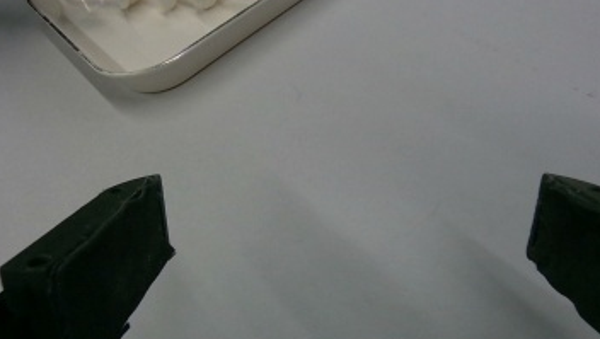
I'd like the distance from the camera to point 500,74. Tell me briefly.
Approximately 15.3 centimetres.
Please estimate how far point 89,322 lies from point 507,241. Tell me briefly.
Best guess: 11.2 centimetres.
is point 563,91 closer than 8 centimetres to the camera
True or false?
False.
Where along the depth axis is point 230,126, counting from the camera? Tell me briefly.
Around 16.2 centimetres.
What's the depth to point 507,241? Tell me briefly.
It's about 11.4 centimetres away.
